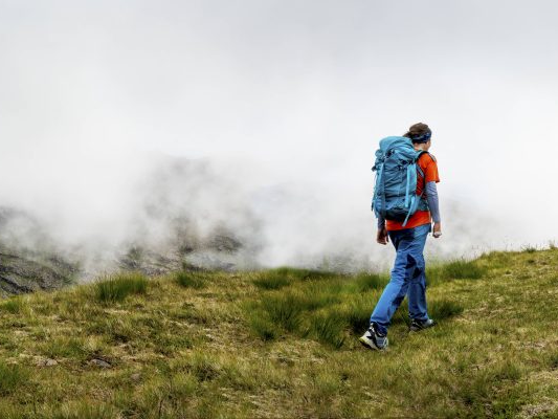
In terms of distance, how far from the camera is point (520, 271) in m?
14.1

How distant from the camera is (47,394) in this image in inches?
226

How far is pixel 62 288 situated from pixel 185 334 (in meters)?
3.90

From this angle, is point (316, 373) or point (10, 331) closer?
point (316, 373)

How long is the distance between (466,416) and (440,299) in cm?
598

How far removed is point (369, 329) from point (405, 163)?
2.53 m

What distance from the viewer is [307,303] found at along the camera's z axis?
10.5 metres

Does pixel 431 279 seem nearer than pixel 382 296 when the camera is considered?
No

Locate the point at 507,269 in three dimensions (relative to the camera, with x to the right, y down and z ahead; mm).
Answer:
(6398, 1704, 14731)

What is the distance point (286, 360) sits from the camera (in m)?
7.30

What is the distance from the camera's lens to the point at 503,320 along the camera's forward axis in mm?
8915

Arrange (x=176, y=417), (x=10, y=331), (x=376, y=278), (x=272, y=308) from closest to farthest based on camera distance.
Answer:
1. (x=176, y=417)
2. (x=10, y=331)
3. (x=272, y=308)
4. (x=376, y=278)

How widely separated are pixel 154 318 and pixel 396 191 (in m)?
4.07

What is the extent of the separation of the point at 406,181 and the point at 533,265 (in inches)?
356

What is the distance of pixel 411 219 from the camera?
28.0 feet

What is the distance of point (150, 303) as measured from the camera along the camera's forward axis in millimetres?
10084

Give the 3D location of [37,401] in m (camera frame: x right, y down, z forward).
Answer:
(-2.07, 1.71, 5.51)

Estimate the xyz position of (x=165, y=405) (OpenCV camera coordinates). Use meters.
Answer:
(-0.96, 1.76, 5.31)

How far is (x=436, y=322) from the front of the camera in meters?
9.42

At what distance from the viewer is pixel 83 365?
274 inches

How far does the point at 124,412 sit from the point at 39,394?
0.99m

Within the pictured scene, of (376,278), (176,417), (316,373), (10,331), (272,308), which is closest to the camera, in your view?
(176,417)

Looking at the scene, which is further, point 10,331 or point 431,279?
point 431,279
